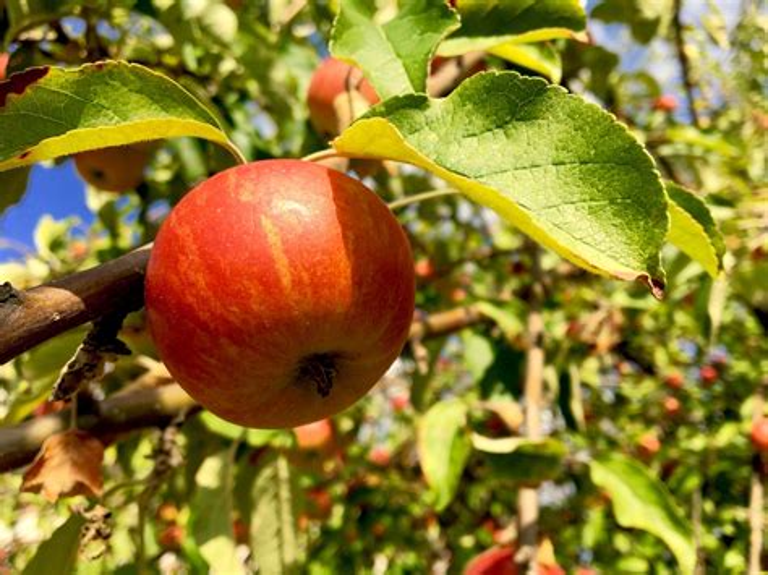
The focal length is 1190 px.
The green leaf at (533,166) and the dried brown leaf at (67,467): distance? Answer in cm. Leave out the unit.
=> 18.3
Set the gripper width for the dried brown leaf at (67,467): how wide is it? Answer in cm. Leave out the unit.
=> 2.8
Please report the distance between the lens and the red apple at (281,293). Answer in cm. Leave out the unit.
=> 30.1
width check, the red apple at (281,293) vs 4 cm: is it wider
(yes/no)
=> yes
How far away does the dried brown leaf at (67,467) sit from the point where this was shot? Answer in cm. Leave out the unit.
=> 37.3
